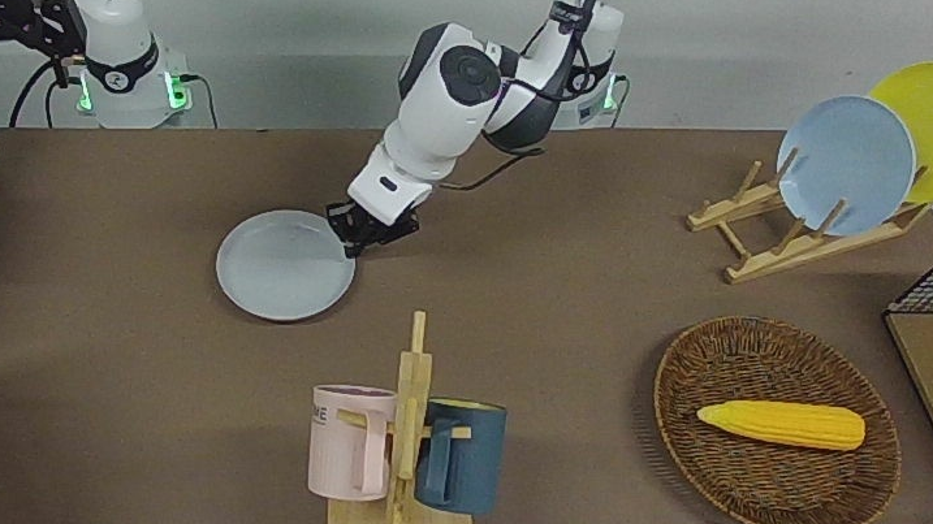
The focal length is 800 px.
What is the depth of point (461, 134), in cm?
83.5
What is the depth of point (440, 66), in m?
0.808
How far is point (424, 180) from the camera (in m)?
0.895
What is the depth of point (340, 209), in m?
1.001
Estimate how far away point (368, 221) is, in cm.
100.1
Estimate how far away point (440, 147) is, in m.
0.850
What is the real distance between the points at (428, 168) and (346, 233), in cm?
19.2
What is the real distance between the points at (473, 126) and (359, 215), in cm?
22.0
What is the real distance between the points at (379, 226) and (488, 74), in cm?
27.5
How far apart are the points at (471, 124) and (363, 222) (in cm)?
23.3
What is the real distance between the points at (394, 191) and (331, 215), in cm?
13.4
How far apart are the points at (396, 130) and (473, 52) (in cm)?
12.0
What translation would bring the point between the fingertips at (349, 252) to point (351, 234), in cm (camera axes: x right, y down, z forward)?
0.4, -2.3, -5.0
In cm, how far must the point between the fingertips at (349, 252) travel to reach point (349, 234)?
5.8
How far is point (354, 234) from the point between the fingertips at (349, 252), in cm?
6.3
